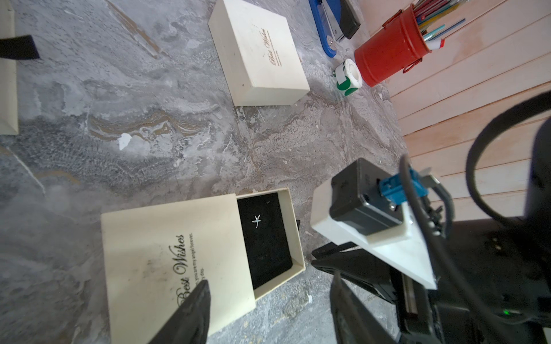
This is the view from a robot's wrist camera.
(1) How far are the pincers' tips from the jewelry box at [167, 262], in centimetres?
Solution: 6.1 centimeters
